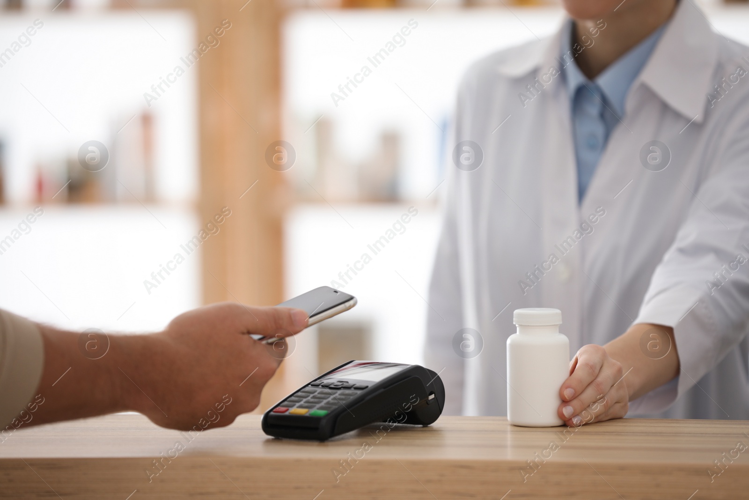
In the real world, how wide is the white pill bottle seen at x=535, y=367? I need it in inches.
2.1 inches

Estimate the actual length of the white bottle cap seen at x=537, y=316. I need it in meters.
0.042 meters

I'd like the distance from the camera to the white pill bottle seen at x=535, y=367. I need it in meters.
0.878 meters

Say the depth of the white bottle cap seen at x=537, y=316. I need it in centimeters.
87.3 centimeters

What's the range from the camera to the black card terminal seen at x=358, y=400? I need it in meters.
0.845 meters

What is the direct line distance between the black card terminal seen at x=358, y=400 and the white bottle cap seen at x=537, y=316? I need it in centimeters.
17.0 centimeters

